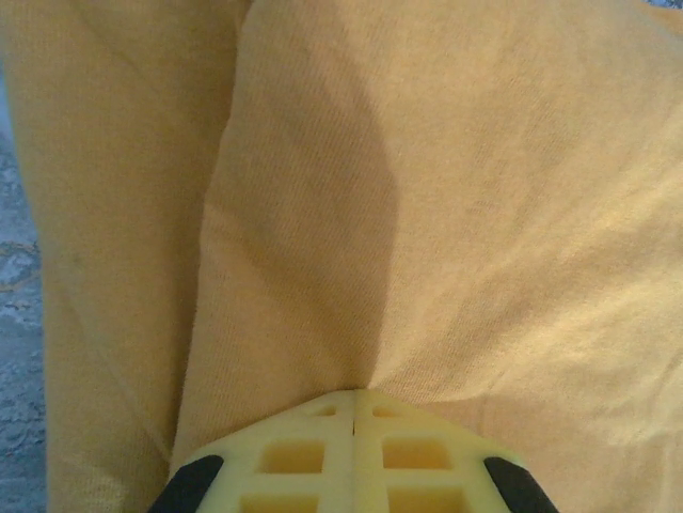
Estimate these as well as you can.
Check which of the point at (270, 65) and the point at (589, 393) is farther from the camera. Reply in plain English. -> Of the point at (270, 65) and the point at (589, 393), the one sitting further away is the point at (589, 393).
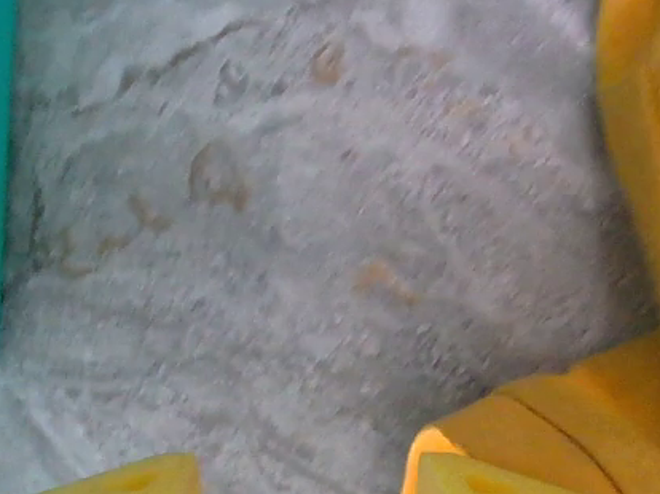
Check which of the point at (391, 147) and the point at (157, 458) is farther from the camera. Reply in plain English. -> Of the point at (391, 147) and the point at (157, 458), the one sitting further away is the point at (391, 147).
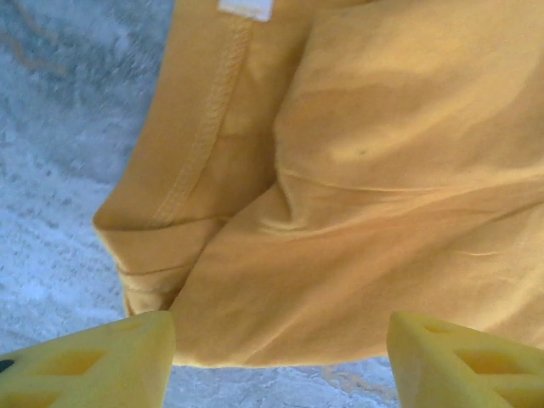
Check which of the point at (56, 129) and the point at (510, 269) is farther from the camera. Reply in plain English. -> Of the point at (56, 129) and the point at (510, 269), the one sitting further away is the point at (510, 269).
